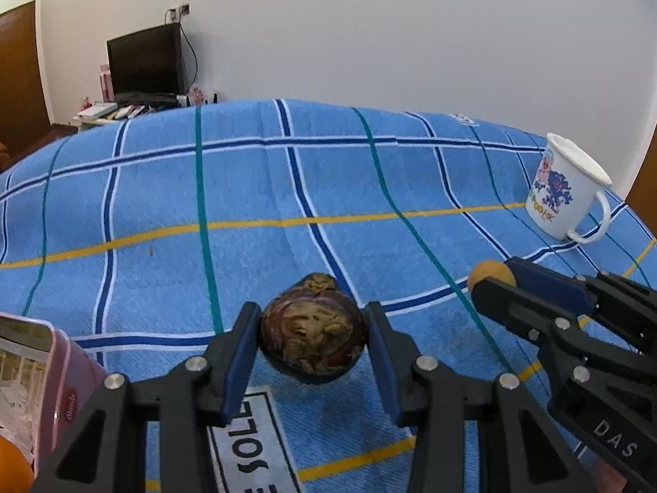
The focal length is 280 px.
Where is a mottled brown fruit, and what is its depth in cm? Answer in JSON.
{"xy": [312, 345], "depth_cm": 9.5}
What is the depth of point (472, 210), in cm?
25.3
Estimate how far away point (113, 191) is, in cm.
18.5
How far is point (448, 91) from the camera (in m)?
0.949
